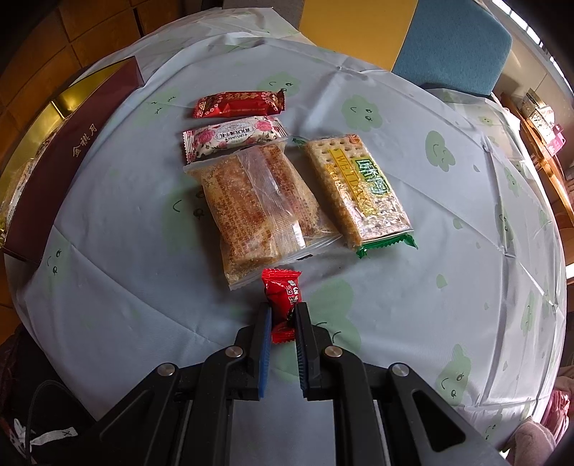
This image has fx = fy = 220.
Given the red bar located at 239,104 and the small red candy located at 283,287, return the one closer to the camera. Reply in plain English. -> The nearer one is the small red candy.
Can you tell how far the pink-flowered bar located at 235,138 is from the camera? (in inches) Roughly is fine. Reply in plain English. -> I'd say 6 inches.
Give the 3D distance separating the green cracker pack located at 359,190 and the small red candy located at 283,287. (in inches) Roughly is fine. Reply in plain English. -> Best guess: 3 inches.
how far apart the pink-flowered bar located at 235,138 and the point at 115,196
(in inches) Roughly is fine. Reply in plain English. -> It's about 4 inches.
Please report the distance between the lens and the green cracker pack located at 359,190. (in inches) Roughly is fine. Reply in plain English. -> It's about 5 inches away.
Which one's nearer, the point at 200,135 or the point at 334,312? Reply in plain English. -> The closer one is the point at 334,312.
